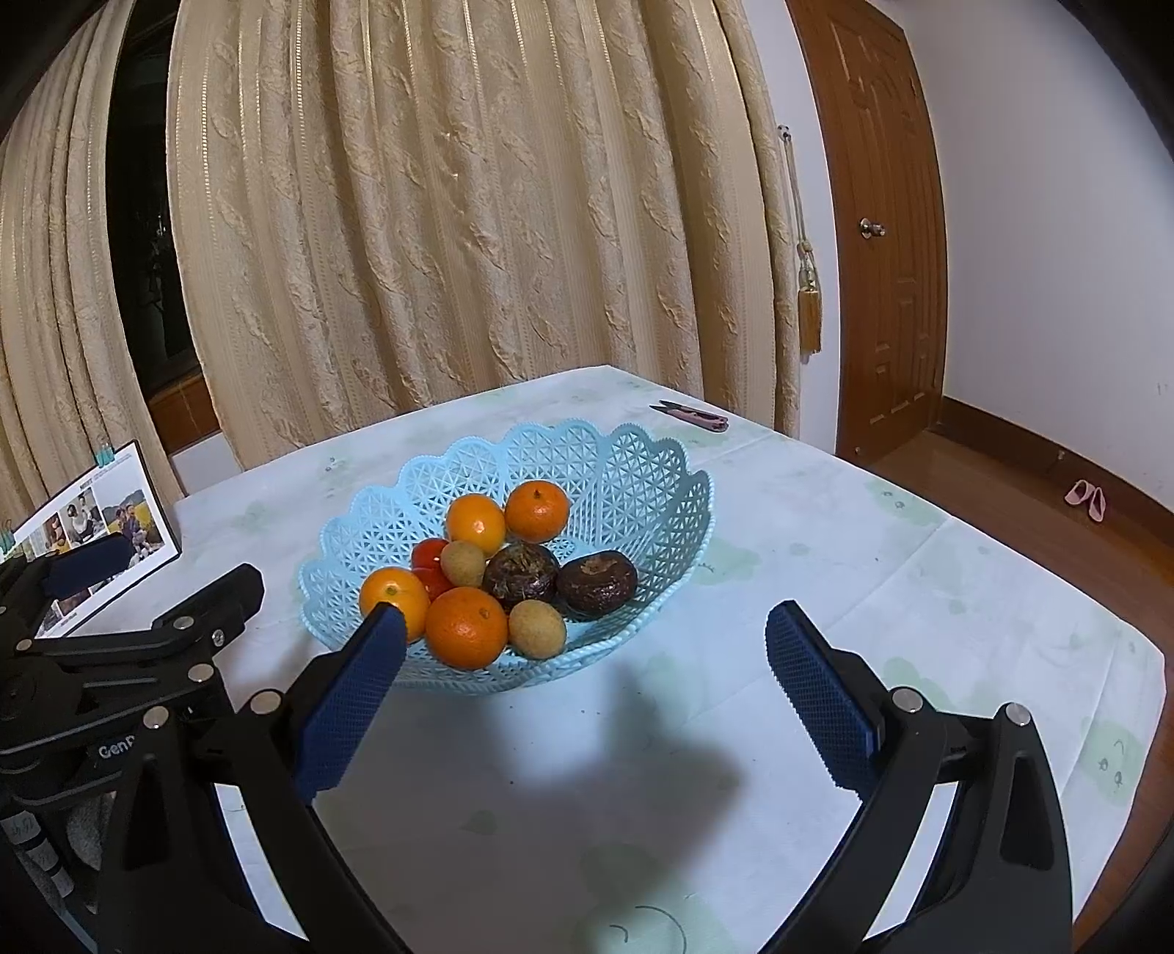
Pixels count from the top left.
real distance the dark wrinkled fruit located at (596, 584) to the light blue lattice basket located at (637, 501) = 7.6 centimeters
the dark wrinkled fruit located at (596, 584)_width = 3.8 centimeters
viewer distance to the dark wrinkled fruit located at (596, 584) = 20.1 centimeters
